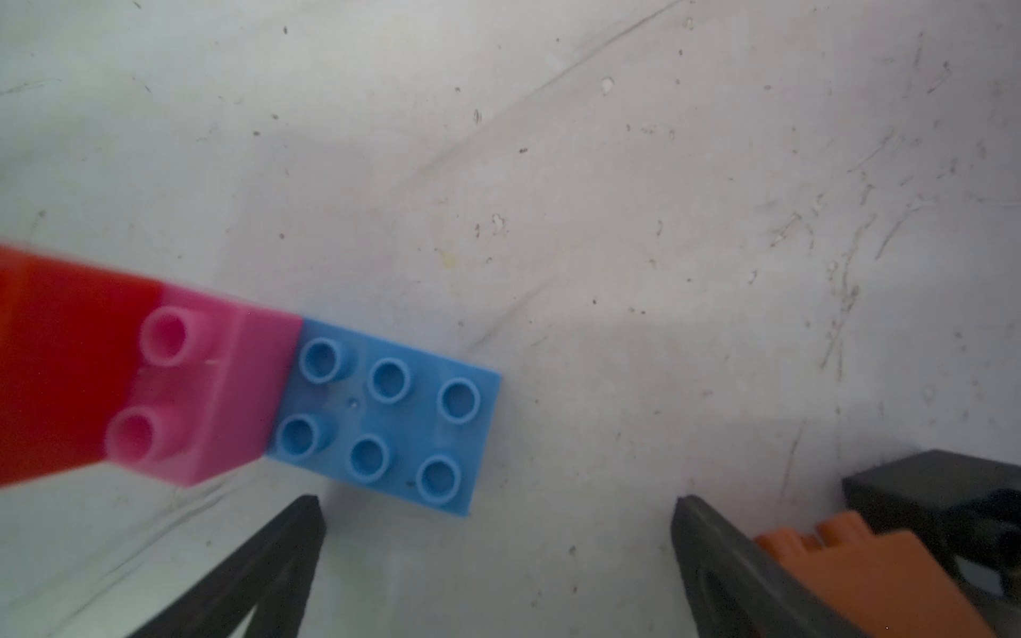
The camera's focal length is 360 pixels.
Q1. What's the end-to-end length of the blue brick at [391, 435] (inches)? Reply in plain English.
A1. Around 1.8 inches long.

